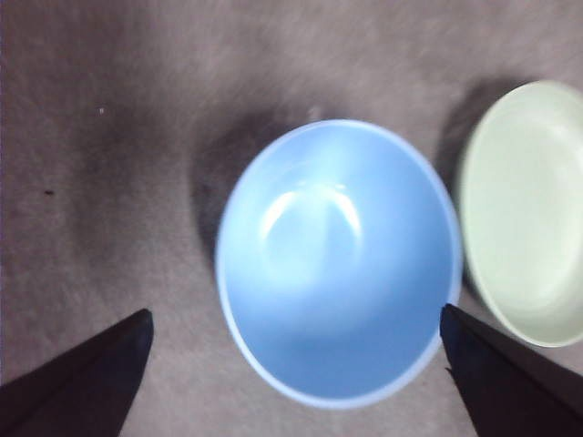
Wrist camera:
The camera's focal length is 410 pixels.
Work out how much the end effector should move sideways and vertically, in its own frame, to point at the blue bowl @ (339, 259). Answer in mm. 25 mm right / 44 mm down
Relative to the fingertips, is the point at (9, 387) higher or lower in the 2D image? Lower
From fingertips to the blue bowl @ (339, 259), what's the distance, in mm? 138 mm
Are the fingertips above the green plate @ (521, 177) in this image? No
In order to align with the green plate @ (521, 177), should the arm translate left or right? Right
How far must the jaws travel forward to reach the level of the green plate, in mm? 214 mm
